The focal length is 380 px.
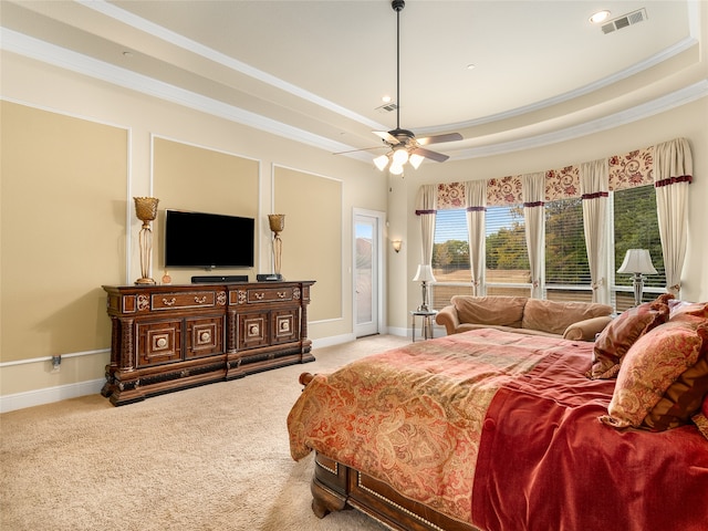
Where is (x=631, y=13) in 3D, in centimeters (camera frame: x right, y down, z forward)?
(245, -223, 333)

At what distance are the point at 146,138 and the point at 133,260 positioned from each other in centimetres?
137

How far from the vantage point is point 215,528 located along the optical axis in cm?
186

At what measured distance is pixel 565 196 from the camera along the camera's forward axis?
5562 millimetres

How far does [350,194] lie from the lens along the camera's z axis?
657 cm

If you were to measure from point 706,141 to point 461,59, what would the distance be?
2.88 meters

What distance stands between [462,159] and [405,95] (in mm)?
2181

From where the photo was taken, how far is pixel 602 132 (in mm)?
5246

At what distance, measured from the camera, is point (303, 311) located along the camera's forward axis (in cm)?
520

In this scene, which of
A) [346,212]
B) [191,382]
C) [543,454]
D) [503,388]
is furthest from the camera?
[346,212]

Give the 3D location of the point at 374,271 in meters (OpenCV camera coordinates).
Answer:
(0.39, 0.12, 7.21)

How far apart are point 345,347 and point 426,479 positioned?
448 centimetres

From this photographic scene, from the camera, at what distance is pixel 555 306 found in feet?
16.4

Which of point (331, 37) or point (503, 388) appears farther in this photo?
point (331, 37)

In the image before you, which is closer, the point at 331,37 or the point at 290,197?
the point at 331,37

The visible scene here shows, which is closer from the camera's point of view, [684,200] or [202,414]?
[202,414]

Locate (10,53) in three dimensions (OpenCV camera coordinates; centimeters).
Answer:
(-310, -191, 340)

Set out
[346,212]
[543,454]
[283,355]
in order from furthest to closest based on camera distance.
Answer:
[346,212] > [283,355] > [543,454]

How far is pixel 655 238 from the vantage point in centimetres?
471

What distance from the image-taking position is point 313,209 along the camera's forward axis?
5949 millimetres

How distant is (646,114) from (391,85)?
128 inches

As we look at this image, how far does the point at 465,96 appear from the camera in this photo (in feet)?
16.0

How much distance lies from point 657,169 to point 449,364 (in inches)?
169
